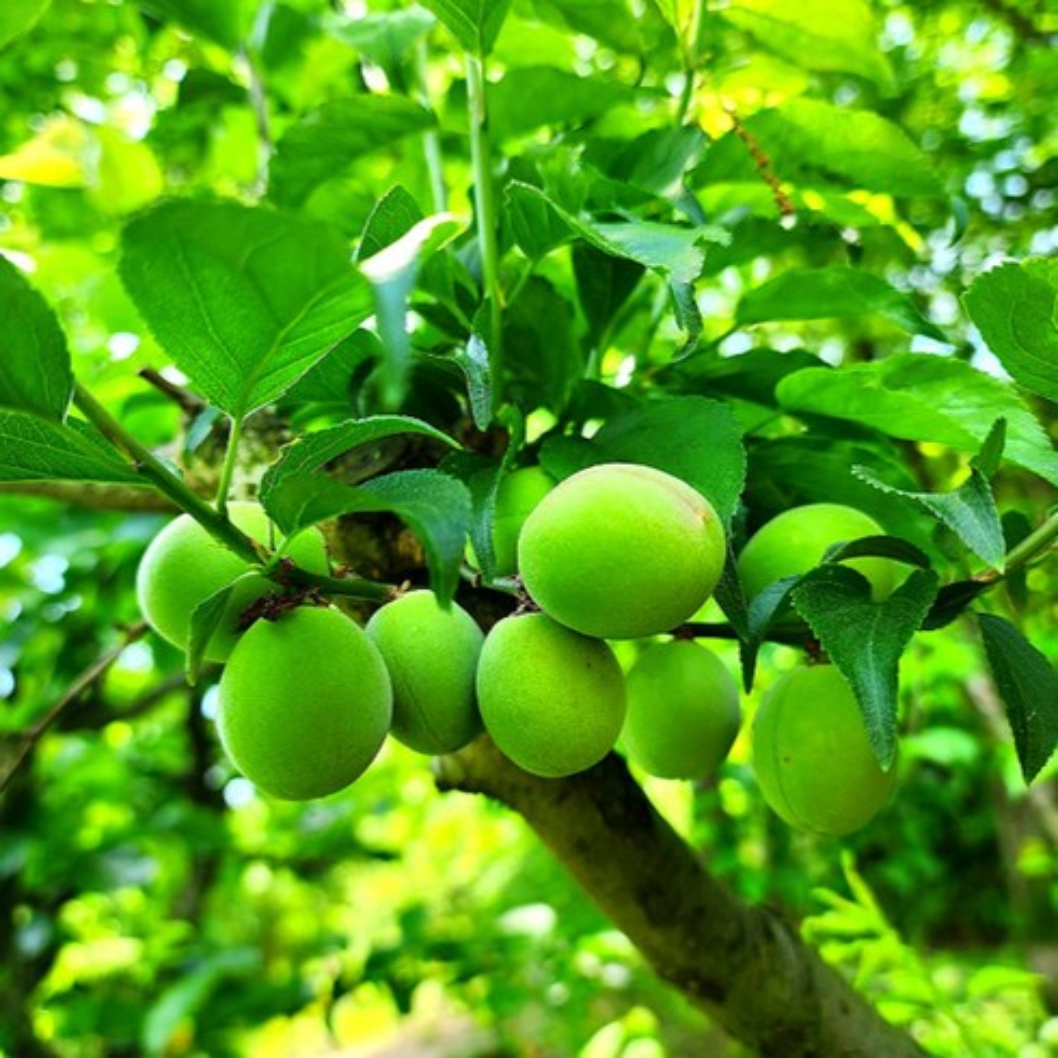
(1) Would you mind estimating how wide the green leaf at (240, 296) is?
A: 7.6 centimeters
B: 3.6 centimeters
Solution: B
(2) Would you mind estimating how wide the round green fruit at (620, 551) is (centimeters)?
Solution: 3.0 centimeters.
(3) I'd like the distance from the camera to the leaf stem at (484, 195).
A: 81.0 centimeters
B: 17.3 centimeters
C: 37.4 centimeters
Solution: C
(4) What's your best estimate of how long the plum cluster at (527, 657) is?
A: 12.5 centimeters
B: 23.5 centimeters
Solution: A
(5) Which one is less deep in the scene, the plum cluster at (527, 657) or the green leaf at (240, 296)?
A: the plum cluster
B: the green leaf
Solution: B
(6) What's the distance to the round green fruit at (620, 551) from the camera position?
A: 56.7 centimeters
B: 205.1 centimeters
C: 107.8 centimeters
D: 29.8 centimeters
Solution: D
